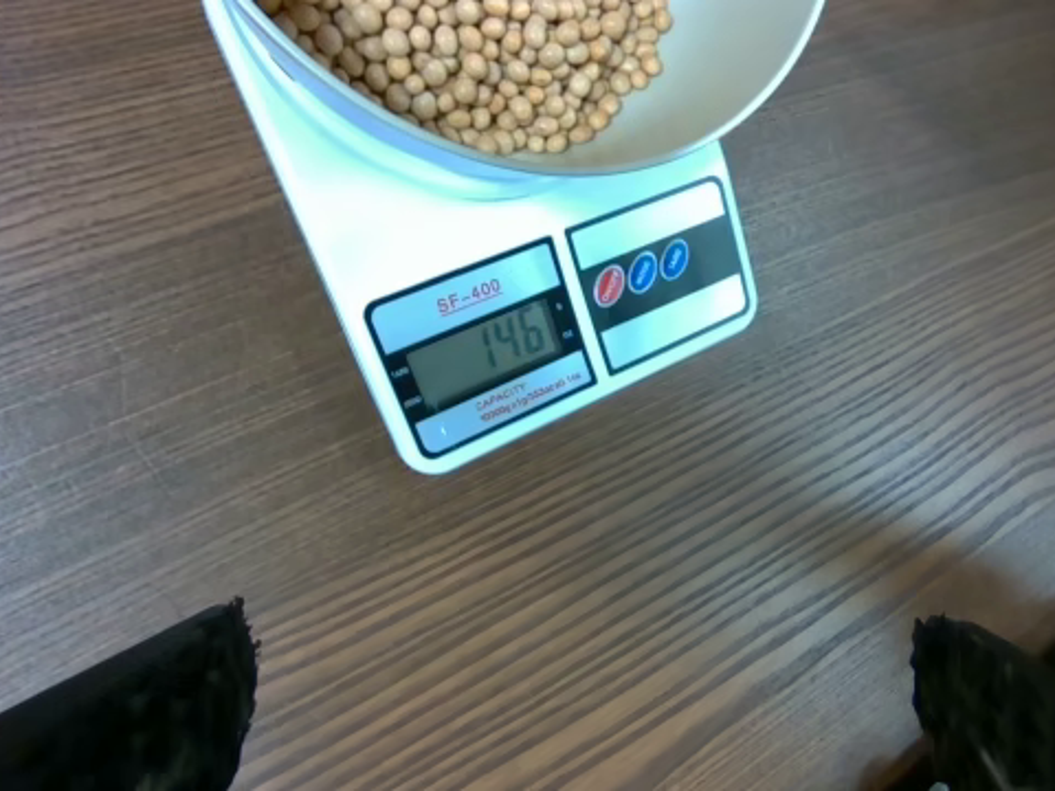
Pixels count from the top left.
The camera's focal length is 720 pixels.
The longest side of the display is approximately 50 mm.
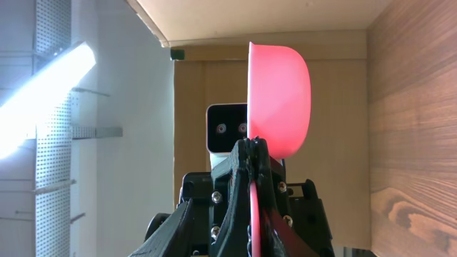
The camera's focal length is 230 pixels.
The longest side of the pink scoop is approximately 66 mm.
